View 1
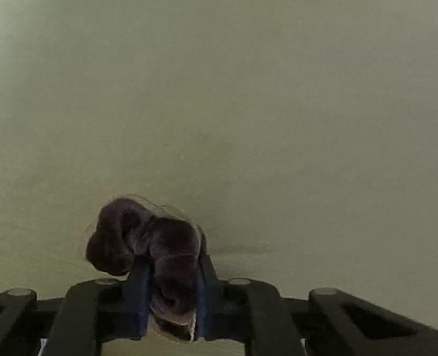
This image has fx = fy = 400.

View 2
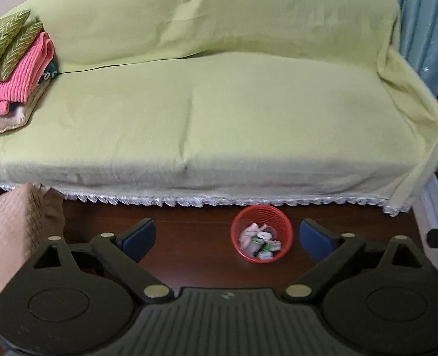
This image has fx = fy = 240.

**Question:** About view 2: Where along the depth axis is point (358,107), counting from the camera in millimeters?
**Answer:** 791 millimeters.

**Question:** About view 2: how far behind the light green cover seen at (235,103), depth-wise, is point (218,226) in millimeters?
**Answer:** 168 millimeters.

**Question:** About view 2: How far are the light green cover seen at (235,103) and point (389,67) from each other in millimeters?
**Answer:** 757 millimeters.

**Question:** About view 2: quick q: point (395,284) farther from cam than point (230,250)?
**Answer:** No.

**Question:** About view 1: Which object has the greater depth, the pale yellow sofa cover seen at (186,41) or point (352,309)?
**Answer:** The pale yellow sofa cover seen at (186,41).

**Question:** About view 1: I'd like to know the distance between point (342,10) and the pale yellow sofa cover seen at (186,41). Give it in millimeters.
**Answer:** 118 millimeters.

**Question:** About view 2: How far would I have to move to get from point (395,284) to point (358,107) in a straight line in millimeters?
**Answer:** 925 millimeters.

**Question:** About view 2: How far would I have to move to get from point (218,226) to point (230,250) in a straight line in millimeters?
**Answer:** 114 millimeters.

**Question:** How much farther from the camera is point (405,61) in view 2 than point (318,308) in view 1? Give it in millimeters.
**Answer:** 640 millimeters.

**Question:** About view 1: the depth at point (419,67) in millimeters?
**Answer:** 252 millimeters.

